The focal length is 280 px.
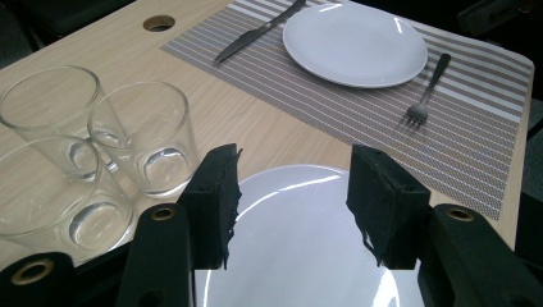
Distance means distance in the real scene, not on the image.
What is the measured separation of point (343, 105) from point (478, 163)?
157 millimetres

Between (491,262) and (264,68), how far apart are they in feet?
1.162

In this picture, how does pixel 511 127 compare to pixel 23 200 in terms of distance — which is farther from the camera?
pixel 511 127

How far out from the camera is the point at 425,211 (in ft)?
0.244

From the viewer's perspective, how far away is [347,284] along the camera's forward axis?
0.720 feet

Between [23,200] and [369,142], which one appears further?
[369,142]

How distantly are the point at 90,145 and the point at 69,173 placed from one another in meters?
0.059

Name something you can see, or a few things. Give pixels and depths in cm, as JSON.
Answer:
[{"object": "knife", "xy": [256, 32], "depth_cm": 42.1}]

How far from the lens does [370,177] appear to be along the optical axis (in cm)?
8.9

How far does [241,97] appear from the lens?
0.344 meters

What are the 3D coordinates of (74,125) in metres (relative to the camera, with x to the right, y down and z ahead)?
(-0.151, -0.021, 0.213)

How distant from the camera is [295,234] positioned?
24.1 cm

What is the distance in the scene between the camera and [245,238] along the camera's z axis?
0.234m

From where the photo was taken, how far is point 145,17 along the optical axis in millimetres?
445

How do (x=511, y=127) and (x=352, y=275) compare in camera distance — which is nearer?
(x=352, y=275)

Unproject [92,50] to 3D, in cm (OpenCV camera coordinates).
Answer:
(-25.3, -14.6, 39.1)

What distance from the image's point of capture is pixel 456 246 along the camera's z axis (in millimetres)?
60

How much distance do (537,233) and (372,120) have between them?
0.236 m
